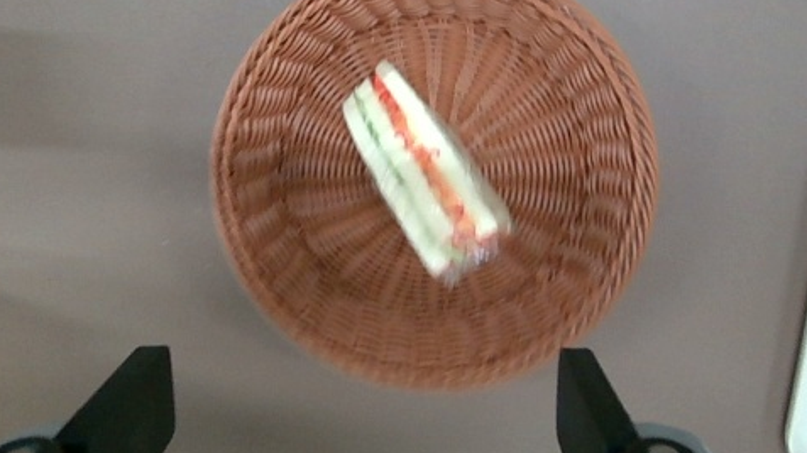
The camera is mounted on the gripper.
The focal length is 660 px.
How much lateral travel brings the tool tip in line with the sandwich? Answer: 16mm right
What is the forward (approach-axis) distance from the jaw tips to the sandwich? Answer: 225mm
